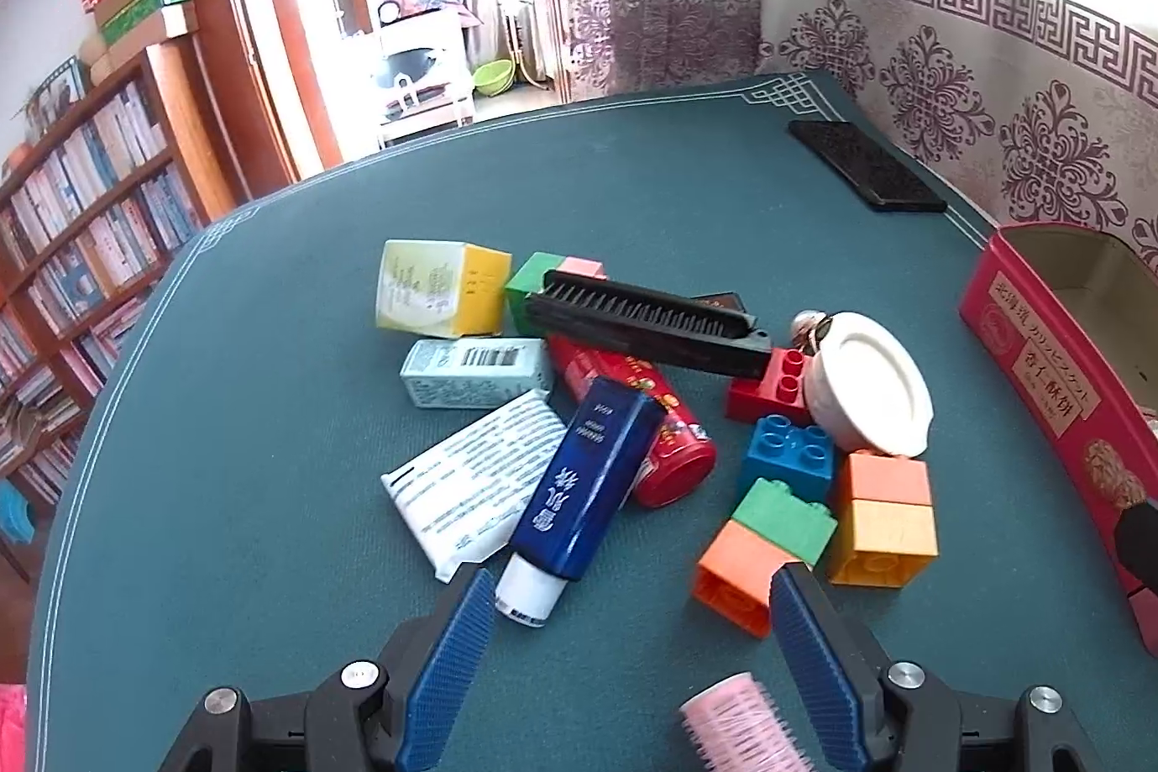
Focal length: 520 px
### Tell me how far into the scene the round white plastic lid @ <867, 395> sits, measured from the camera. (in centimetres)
About 18.7cm from the camera.

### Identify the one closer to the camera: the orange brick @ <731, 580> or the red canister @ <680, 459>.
That's the orange brick.

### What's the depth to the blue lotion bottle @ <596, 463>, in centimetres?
16.6cm from the camera.

